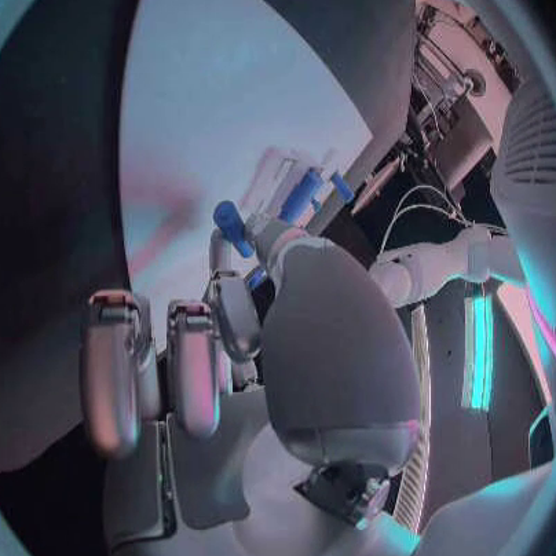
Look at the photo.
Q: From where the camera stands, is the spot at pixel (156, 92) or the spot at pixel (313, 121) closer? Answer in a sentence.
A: It looks like the spot at pixel (156, 92) is nearer.
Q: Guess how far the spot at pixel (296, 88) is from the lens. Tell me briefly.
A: 101 mm from the camera.
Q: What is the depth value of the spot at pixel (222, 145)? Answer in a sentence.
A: I'd say 97 mm.
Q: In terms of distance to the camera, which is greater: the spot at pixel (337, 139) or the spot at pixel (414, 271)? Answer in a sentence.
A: It would be the spot at pixel (414, 271).
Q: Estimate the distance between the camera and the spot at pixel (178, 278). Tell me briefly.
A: Somewhere near 167 mm.
